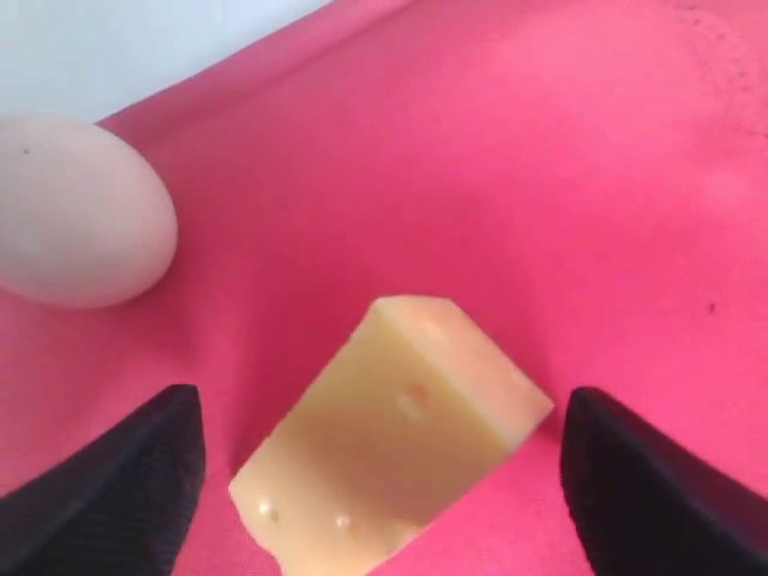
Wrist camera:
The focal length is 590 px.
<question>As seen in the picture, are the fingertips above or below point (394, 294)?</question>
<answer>Below</answer>
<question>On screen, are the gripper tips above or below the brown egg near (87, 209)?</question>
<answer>Below</answer>
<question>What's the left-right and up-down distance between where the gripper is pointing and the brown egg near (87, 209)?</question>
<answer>Left by 0.059 m and up by 0.040 m</answer>
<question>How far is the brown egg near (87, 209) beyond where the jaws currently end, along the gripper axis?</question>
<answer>0.017 m</answer>
